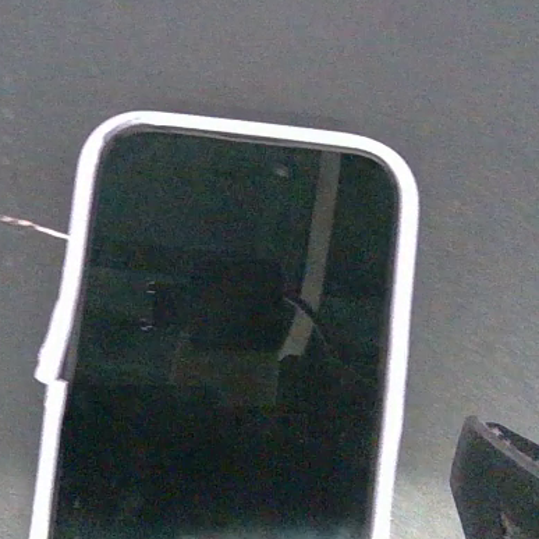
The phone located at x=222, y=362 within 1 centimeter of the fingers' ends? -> no
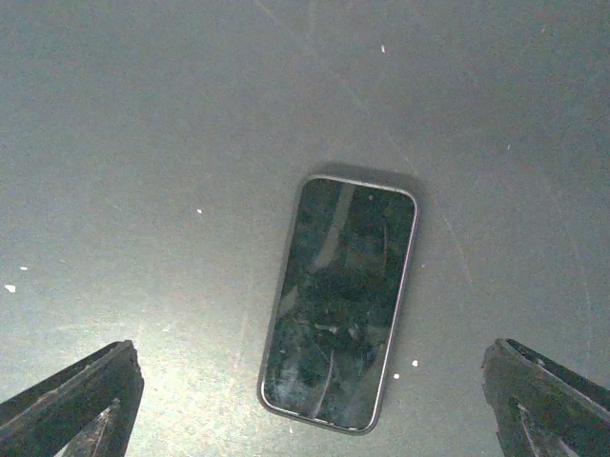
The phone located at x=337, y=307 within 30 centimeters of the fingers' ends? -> yes
